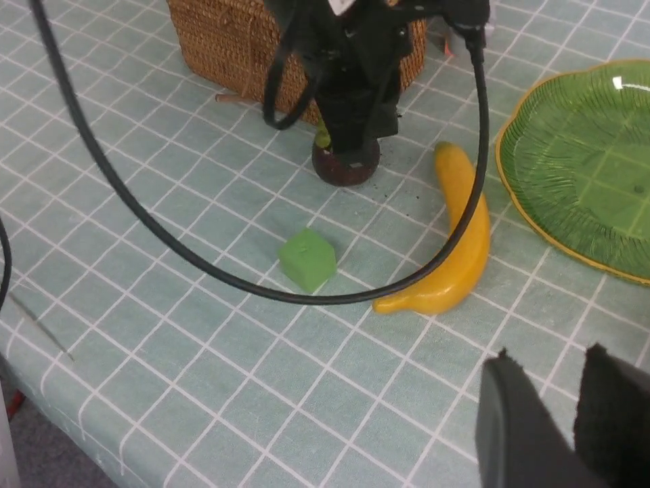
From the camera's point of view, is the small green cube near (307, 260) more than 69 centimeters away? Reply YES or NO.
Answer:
NO.
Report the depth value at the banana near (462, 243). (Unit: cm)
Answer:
Approx. 50.1 centimeters.
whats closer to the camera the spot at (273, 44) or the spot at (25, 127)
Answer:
The spot at (273, 44).
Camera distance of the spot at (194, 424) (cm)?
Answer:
Approx. 46.7 centimeters.
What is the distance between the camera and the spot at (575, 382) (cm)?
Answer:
Approx. 45.8 centimeters.
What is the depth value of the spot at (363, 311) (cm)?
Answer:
Approx. 51.0 centimeters.
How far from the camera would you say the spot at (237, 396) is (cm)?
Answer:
Approx. 47.7 centimeters.
